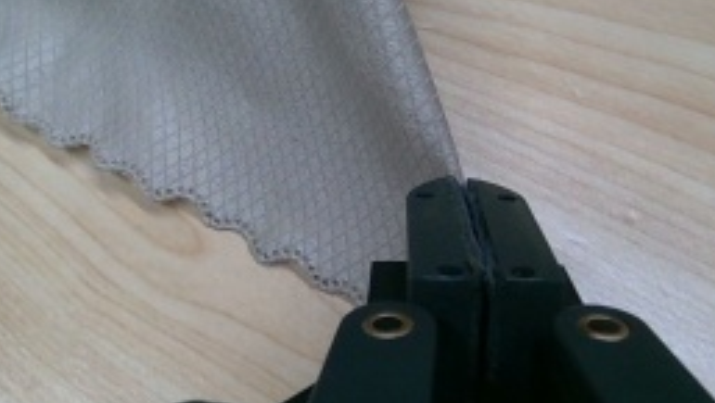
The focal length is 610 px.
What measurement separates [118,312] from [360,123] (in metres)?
0.061

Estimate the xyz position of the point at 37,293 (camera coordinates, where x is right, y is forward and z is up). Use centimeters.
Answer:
(-6.5, 12.8, -1.9)

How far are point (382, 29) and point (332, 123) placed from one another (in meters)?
0.020

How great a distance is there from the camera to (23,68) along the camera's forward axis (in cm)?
14.6

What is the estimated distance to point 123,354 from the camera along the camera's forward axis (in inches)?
4.74

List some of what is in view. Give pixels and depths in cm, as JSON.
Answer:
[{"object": "cloth", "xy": [198, 59], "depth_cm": 13.6}]

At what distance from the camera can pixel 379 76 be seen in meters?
0.113

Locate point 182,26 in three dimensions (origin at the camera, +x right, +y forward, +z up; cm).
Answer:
(-3.9, 13.9, 3.9)

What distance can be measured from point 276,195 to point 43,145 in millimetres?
61

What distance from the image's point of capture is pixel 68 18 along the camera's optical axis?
153mm

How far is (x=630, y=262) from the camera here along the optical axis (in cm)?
11.9

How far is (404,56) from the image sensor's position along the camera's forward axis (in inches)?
4.42

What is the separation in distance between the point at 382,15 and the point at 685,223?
0.250 ft

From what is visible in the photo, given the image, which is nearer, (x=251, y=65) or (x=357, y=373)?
(x=357, y=373)

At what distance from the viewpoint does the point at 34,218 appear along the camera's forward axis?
0.450 feet

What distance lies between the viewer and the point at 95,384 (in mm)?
118

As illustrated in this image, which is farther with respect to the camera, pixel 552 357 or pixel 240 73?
pixel 240 73

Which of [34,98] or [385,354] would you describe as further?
[34,98]
